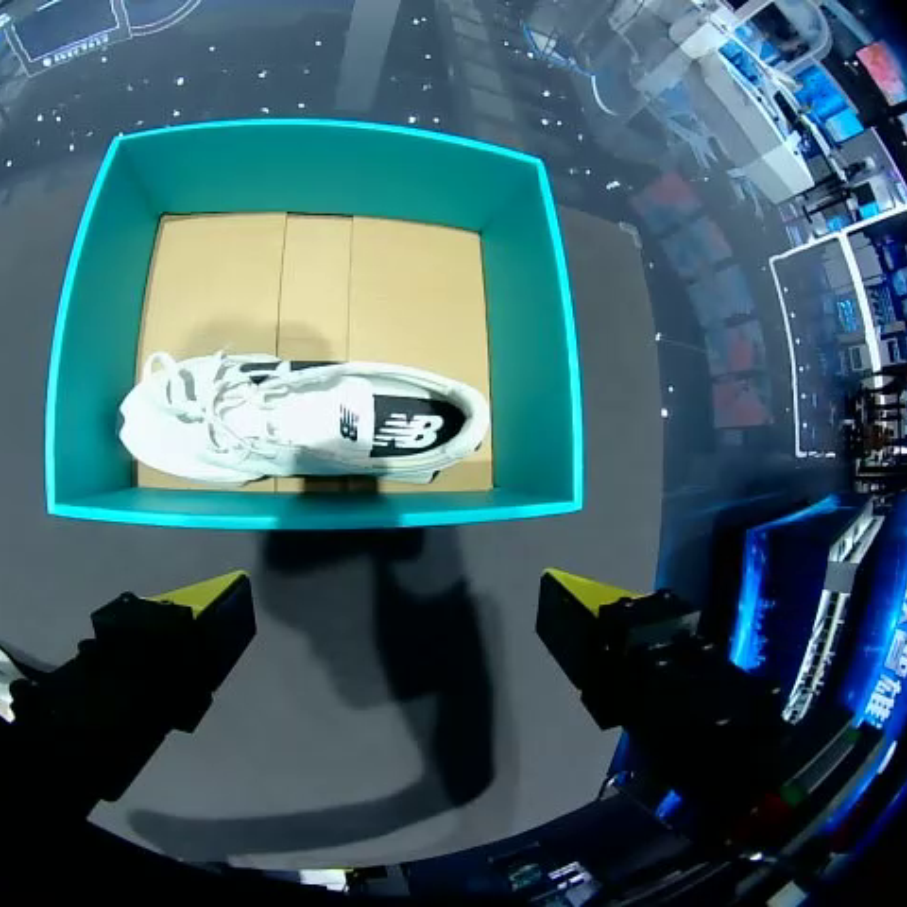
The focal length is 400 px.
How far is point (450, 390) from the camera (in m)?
0.278
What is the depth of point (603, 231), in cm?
46.4
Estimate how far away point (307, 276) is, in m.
0.363
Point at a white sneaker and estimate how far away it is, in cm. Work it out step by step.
Location: (303, 418)
Endpoints: (304, 363), (304, 475)
Apparent span = 475 - 363 = 112 px
Real span ≈ 7.7 cm
Depth = focal length * real span / apparent span = 400 * 7.7 / 112 = 27.5 cm
